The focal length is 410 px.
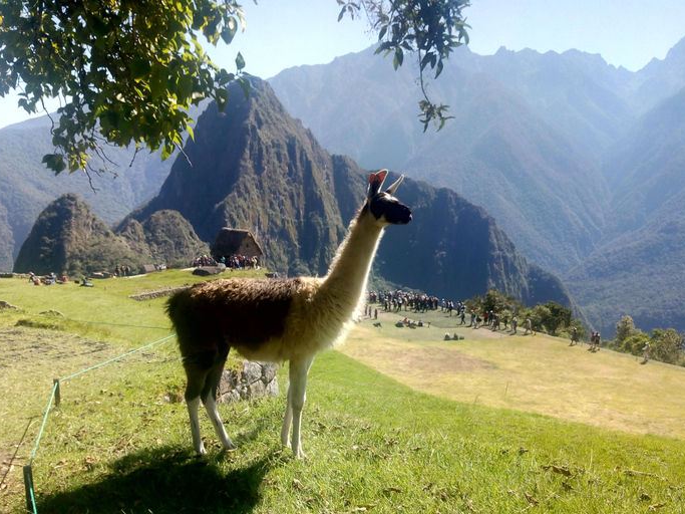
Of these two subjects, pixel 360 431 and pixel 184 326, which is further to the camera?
pixel 360 431

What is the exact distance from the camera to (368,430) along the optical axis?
5.24 meters

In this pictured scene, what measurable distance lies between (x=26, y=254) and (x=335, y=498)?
98276 mm

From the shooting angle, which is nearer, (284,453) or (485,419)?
(284,453)

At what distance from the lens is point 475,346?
76.5ft

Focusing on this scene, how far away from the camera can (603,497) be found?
3.45 meters

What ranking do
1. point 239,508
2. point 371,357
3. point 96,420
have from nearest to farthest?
point 239,508
point 96,420
point 371,357

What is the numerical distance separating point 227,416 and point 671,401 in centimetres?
1520

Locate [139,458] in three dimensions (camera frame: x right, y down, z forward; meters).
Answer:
(-1.99, 1.98, 4.06)

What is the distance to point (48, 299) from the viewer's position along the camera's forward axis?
14.6 meters

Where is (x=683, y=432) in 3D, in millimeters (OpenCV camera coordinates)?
(8673, 4457, 10426)

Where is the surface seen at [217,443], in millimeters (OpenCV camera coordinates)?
(-1354, 2013, 4449)

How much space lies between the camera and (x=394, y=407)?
8.41 metres

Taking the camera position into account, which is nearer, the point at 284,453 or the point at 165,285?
the point at 284,453

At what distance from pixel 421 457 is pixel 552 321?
127 ft

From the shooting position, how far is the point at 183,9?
320 centimetres

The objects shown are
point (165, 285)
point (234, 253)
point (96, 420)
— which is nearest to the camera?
point (96, 420)

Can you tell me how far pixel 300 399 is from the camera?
4.15 m

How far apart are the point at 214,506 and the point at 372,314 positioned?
34.0 m

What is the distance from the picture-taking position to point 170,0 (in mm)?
3066

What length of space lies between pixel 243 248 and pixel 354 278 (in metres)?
43.0

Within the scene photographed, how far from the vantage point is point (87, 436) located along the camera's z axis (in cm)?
449

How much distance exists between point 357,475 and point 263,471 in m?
0.88
